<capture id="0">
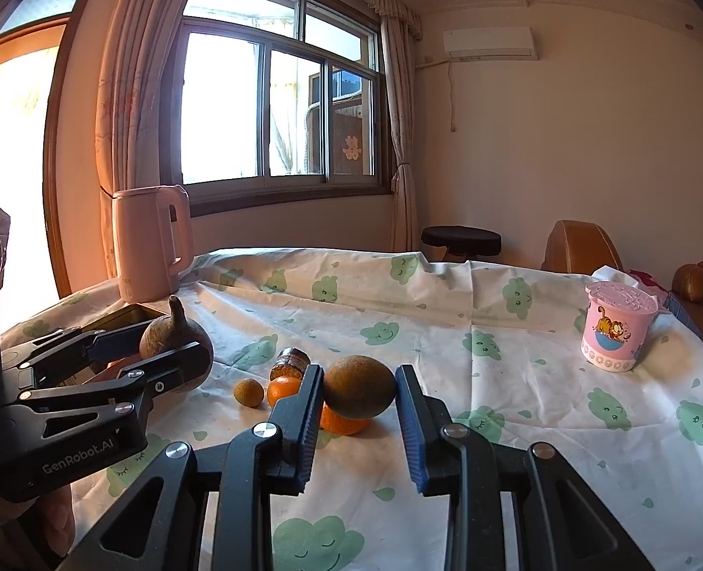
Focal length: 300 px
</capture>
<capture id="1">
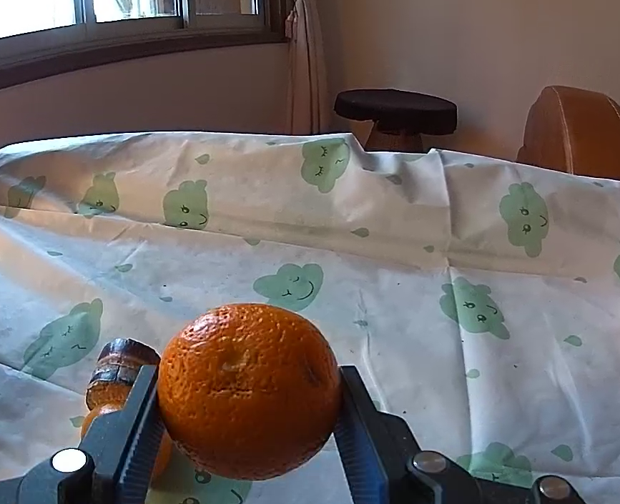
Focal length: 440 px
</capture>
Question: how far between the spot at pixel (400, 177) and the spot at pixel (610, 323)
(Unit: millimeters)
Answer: 205 mm.

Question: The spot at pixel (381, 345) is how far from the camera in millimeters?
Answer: 243 mm.

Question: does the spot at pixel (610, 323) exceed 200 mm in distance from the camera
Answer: Yes.

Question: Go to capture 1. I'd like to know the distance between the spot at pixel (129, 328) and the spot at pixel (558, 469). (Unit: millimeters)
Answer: 244 mm.

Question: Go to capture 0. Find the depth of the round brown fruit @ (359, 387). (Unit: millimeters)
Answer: 104 mm.

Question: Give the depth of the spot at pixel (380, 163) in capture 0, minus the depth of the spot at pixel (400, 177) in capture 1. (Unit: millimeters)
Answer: 1921 mm.

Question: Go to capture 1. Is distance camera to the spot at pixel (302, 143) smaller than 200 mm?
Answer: No.

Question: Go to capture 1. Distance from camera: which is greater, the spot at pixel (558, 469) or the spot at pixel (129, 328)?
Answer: The spot at pixel (129, 328).

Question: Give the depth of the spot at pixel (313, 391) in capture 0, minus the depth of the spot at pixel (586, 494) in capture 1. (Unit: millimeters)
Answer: -50 mm.

